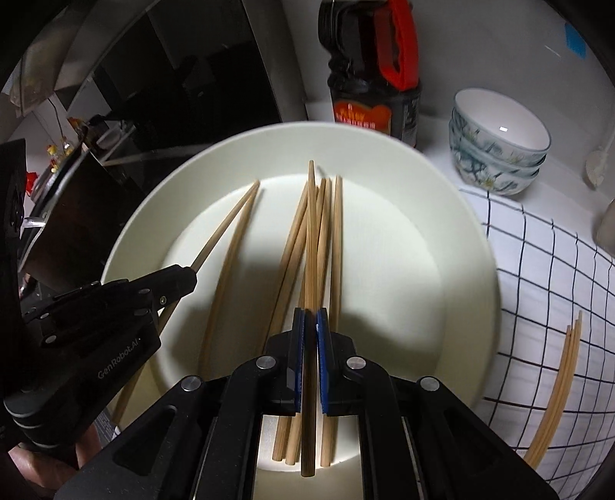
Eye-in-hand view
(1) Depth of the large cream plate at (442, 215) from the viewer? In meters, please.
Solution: approx. 0.143 meters
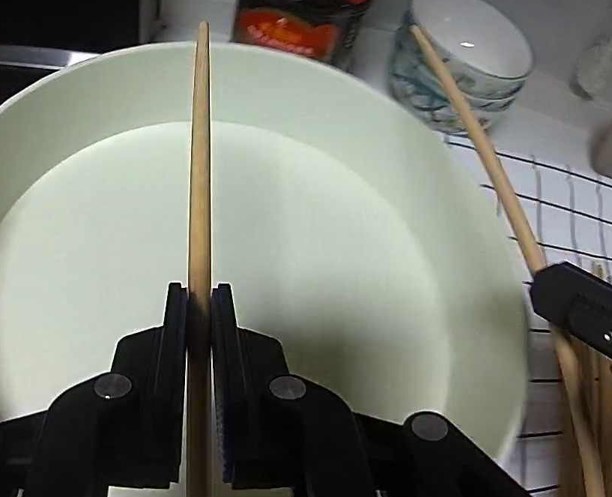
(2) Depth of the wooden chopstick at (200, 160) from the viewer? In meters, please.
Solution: approx. 0.153 meters
